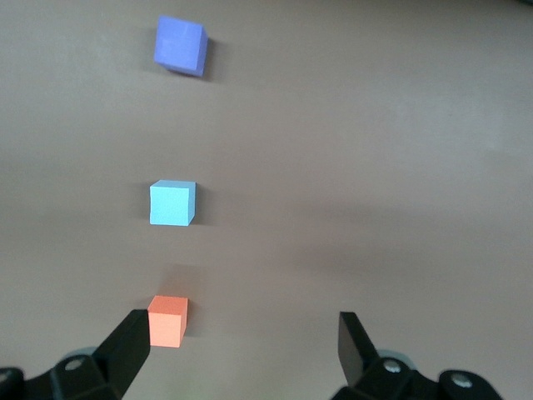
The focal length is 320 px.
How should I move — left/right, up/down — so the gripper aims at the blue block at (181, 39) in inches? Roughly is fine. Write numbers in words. Left: four inches; up: ten inches.
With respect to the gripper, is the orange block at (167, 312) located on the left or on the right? Left.
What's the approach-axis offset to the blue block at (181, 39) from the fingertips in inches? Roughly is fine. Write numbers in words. Twelve inches.
